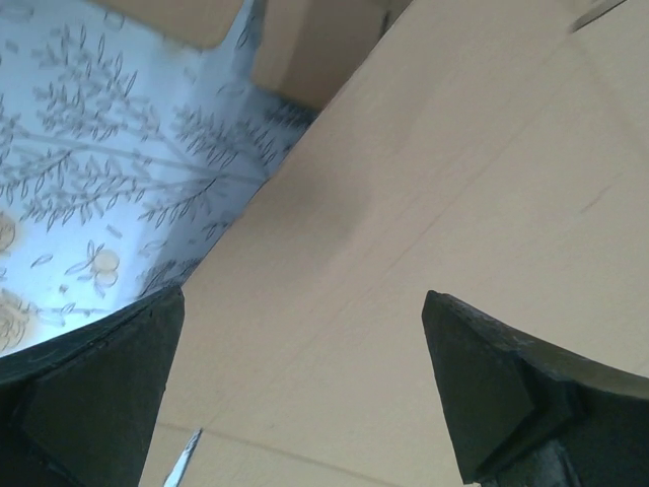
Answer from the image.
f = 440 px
(1) Relative to the camera, is the spot at (509, 353) farther off than the spot at (587, 284)?
Solution: No.
(2) If you measured from the camera, would the spot at (526, 163) or the spot at (632, 432) be closer?
Solution: spot at (632, 432)
(3) depth of the spot at (153, 386)
[centimeters] Just the number.
Solution: 12.4
(4) What depth would a depth sensor at the camera report for the spot at (195, 240), in centimeters? Just the number.
Solution: 20.0
(5) Give me the direct distance from the spot at (195, 240) to the spot at (632, 432). [centimeters] Just the number.
Solution: 17.6
